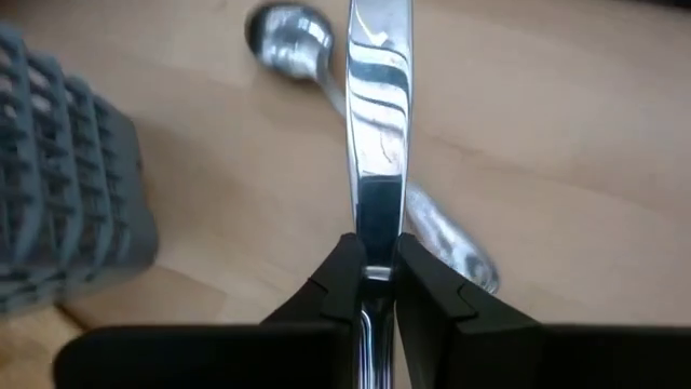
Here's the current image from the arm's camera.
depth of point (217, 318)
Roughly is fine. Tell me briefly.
From where the picture was taken, point (217, 318) is about 15 cm away.

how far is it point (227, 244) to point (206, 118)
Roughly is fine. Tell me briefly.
Taking depth into account, point (227, 244) and point (206, 118) are 6 cm apart.

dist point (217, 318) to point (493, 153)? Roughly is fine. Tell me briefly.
The actual distance between point (217, 318) and point (493, 153) is close to 14 cm.

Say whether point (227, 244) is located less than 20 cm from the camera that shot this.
Yes

